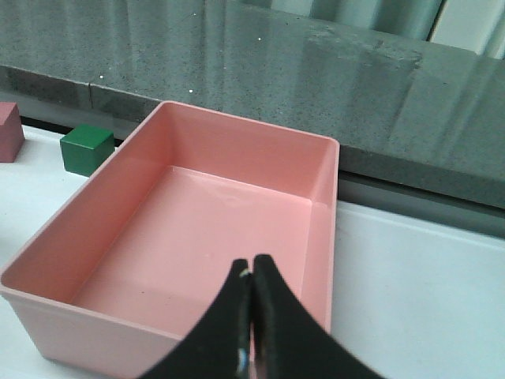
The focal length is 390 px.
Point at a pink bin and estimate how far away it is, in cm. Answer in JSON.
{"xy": [206, 189], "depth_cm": 53.2}
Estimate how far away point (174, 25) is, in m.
0.784
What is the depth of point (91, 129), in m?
0.526
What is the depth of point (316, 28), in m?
0.931
